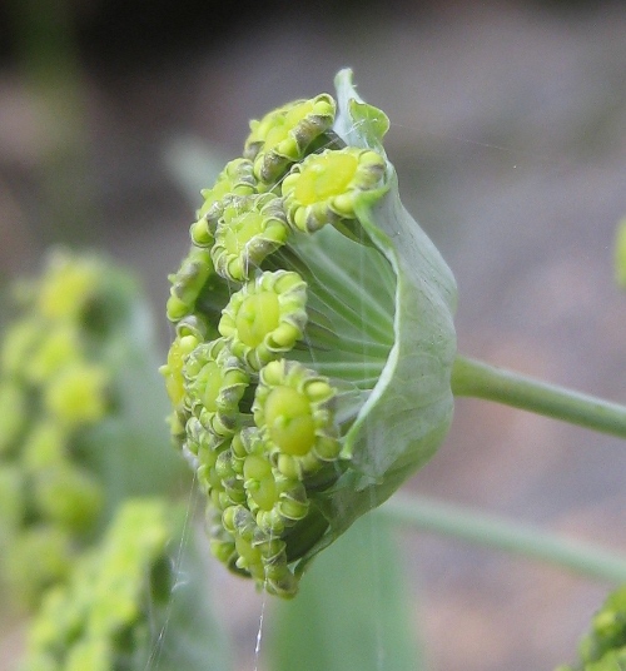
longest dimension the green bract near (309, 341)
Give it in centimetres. 1.4 cm.
